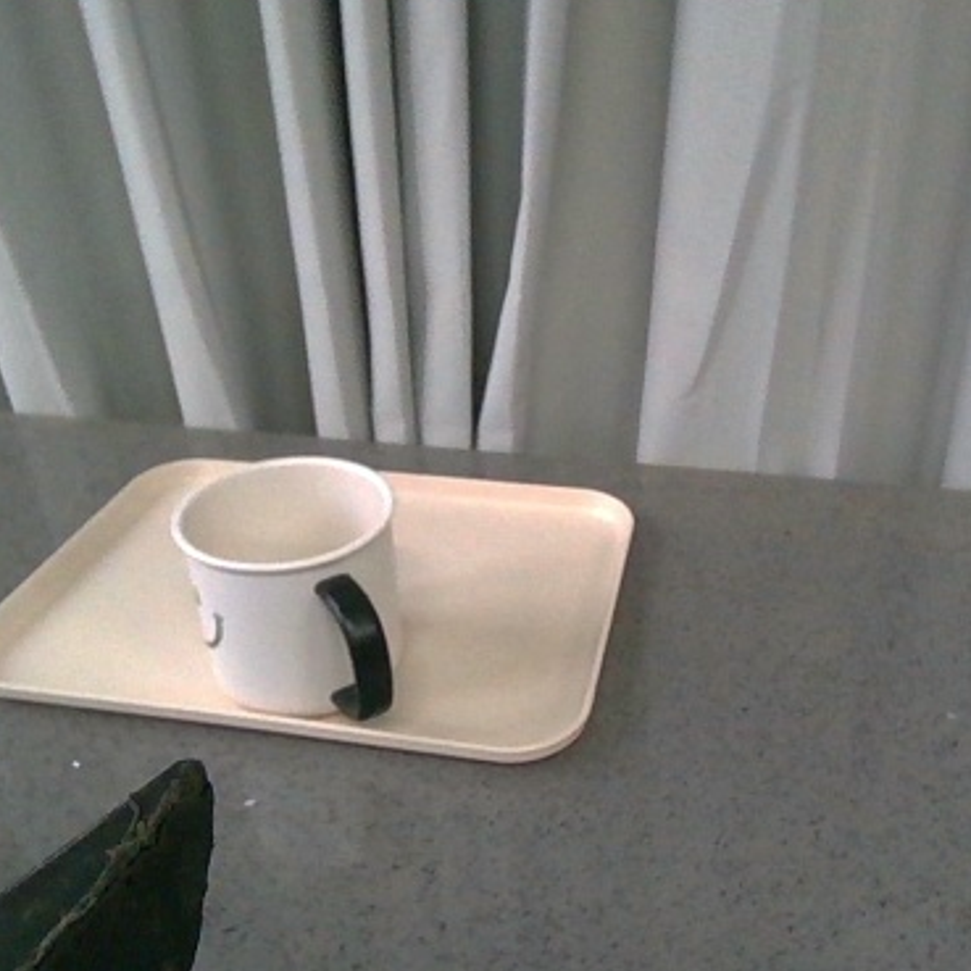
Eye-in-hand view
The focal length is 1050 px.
fingertips to the mug, forward component along the tool axis only (cm)? Reply in plain English. Answer: 37 centimeters in the pointing direction.
Which way is the mug from the gripper, left or right? Reply in plain English. Answer: For the mug, it's left.
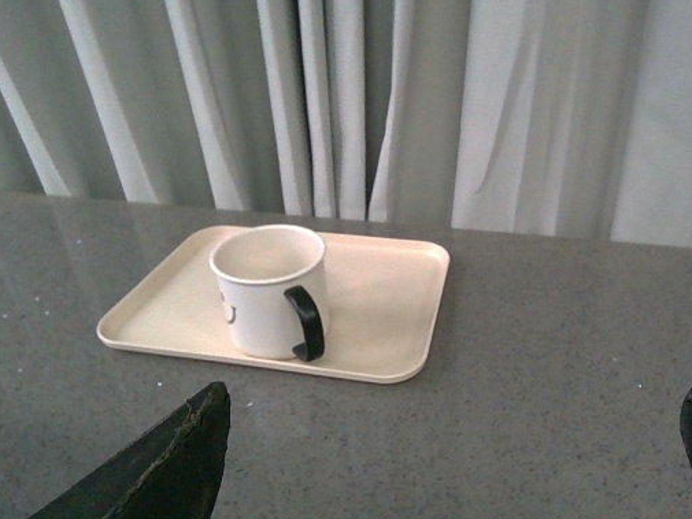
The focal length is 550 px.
fingertips to the mug, forward component along the tool axis only (cm)? Reply in plain English. Answer: 29 centimeters in the pointing direction.
Which way is the mug from the gripper, left or right? Reply in plain English. Answer: For the mug, it's left.
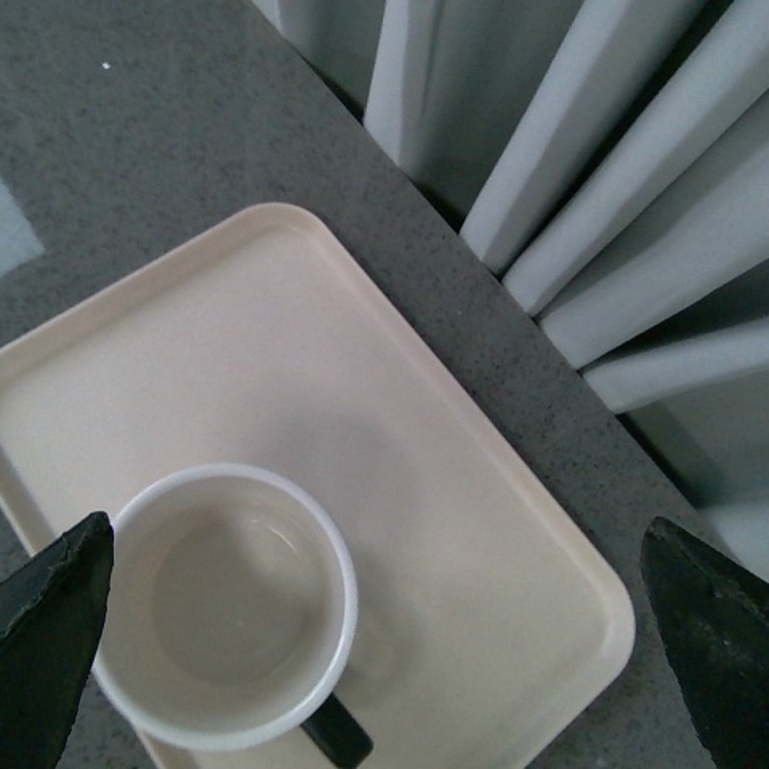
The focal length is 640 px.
fingertips to the mug, forward component along the tool axis only (cm)? Reply in plain English. Answer: 13 centimeters in the pointing direction.
Which way is the mug from the gripper, left or right? Reply in plain English. Answer: For the mug, it's left.
